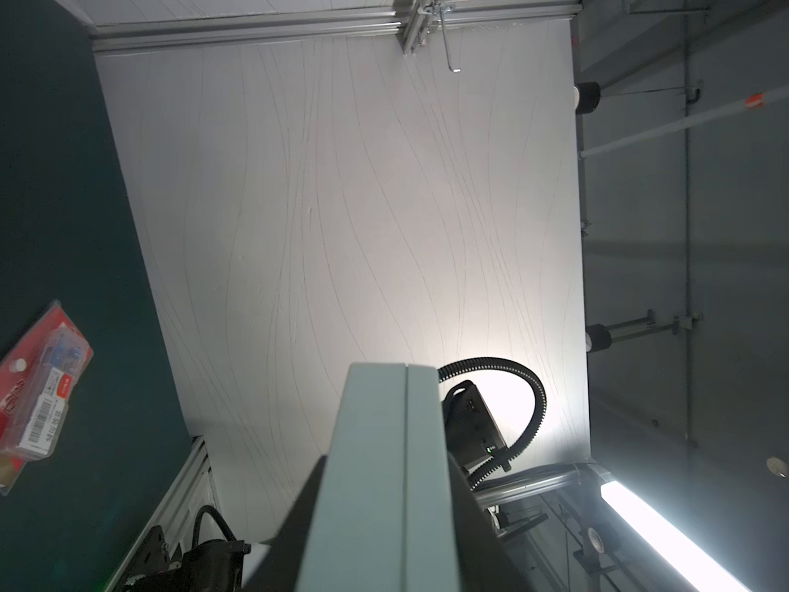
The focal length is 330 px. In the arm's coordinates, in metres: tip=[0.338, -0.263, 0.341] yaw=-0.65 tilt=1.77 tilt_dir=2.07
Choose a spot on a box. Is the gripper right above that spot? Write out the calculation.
Box: pixel (376, 487)
Where the gripper would land: left of the image
Gap right in the image ~ 0.007 m
Gap up in the image ~ -0.031 m
Image right, in the arm's axes = (cos(yaw), sin(yaw)) = (cos(-0.65), sin(-0.65)) = (0.796, -0.605)
Image up, in the arm's axes = (-sin(yaw), cos(yaw)) = (0.605, 0.796)
Move = gap right * image right + gap up * image up = 0.007 * (0.796, -0.605) + (-0.031) * (0.605, 0.796) = (-0.013, -0.029) m
Target = tip + move = (0.338, -0.263) + (-0.013, -0.029) = (0.325, -0.292) m
Length of the move = sqrt((-0.013)**2 + (-0.029)**2) = 0.032 m
Lined up (within 0.02 m)? 0.032 >= 0.02, so no
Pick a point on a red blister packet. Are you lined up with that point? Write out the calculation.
Red blister packet: pixel (17, 390)
Where the gripper would land: left of the image
Gap right in the image ~ -0.192 m, ignoring height (the point only appears right of the landing spot because of the viewpoint)
Gap up in the image ~ 0.207 m
Image right, in the arm's axes = (cos(yaw), sin(yaw)) = (cos(-0.65), sin(-0.65)) = (0.796, -0.605)
Image up, in the arm's axes = (-sin(yaw), cos(yaw)) = (0.605, 0.796)
Move = gap right * image right + gap up * image up = -0.192 * (0.796, -0.605) + 0.207 * (0.605, 0.796) = (-0.028, 0.281) m
Target = tip + move = (0.338, -0.263) + (-0.028, 0.281) = (0.310, 0.018) m
Length of the move = sqrt((-0.028)**2 + 0.281**2) = 0.282 m
Lined up (within 0.02 m)? 0.282 >= 0.02, so no
